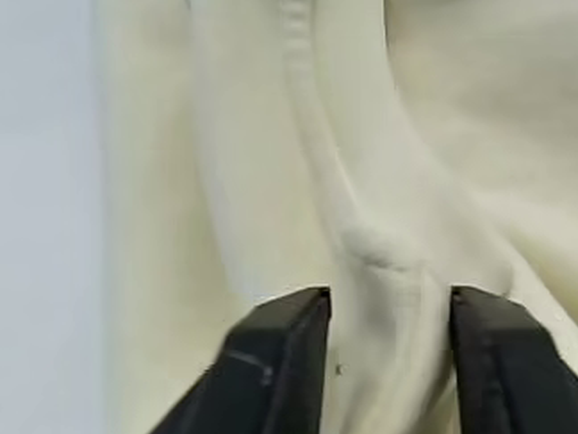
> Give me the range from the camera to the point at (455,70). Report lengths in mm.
roughly 137 mm
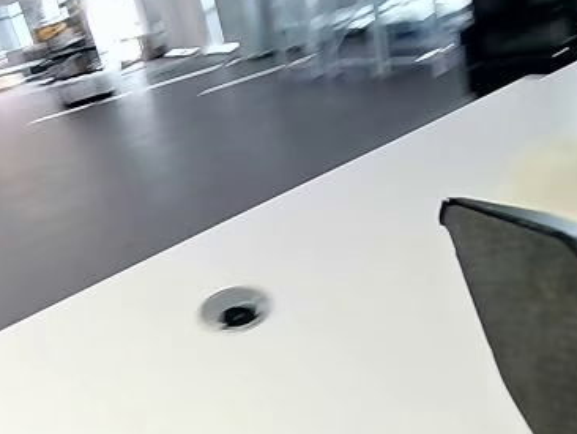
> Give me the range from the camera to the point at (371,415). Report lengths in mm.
roughly 288 mm
